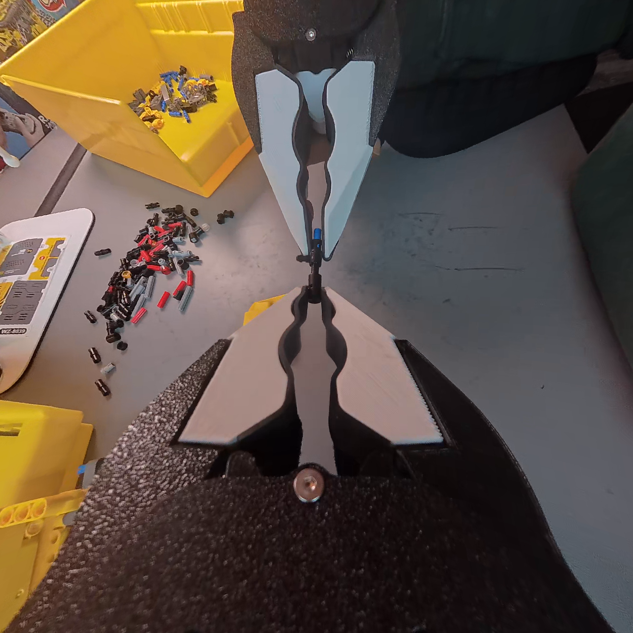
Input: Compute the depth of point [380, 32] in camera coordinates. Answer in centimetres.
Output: 13.5 centimetres.
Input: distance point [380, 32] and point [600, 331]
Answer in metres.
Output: 0.206 metres.
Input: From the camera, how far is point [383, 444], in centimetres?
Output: 6.4 centimetres.
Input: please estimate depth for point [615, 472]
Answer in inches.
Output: 5.2 inches.
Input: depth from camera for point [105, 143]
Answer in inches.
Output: 12.2 inches.
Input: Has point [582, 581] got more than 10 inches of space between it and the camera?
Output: No.
